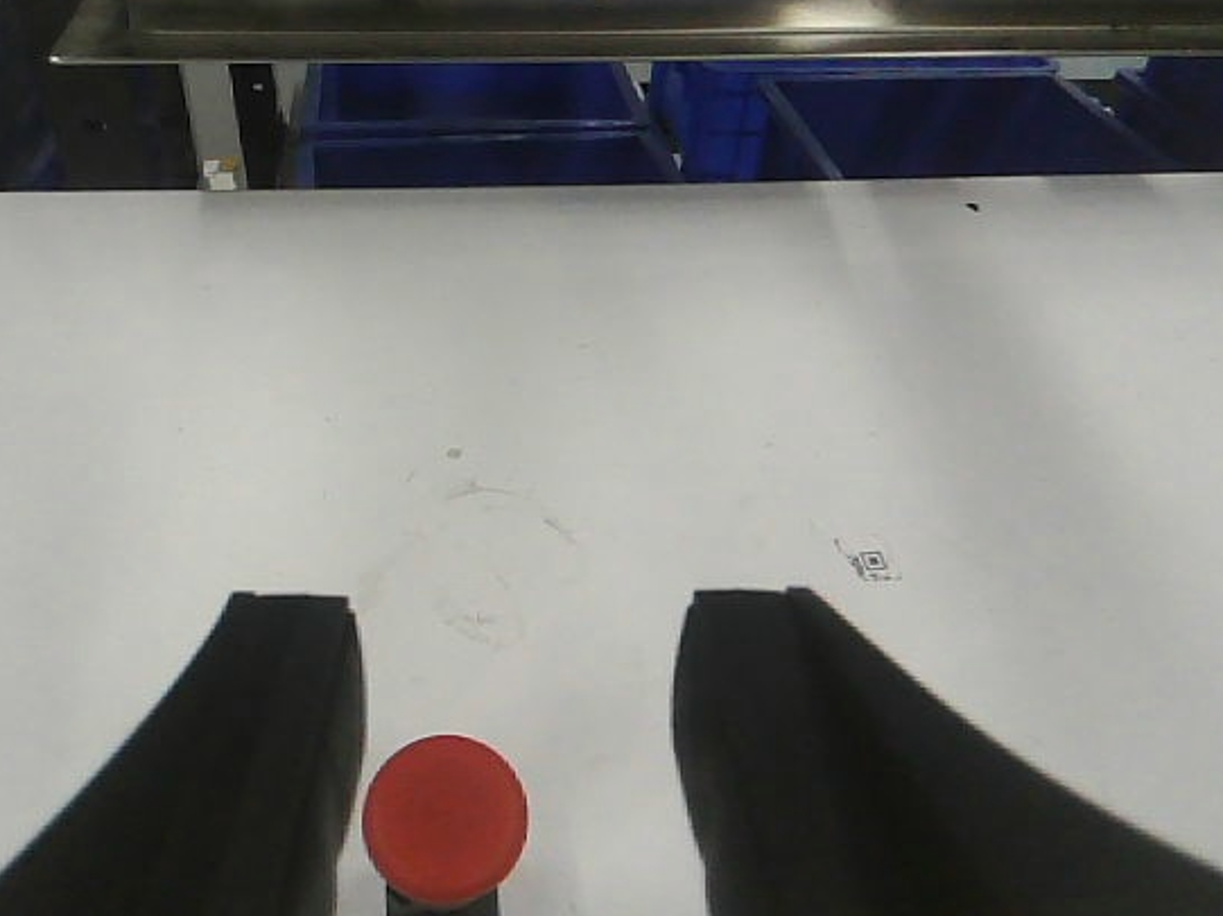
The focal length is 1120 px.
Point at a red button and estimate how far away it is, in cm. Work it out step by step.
Pixel: (444, 817)
Opposite edges: (387, 879), (505, 760)
Size in the image = sqrt((505 - 387)**2 + (879 - 760)**2) = 168 px
True size ~ 3.8 cm
Distance = focal length * true size / size in the image = 1120 * 3.8 / 168 = 25.3 cm
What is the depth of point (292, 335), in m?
0.478
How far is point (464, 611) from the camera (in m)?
0.387
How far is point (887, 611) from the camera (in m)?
0.397
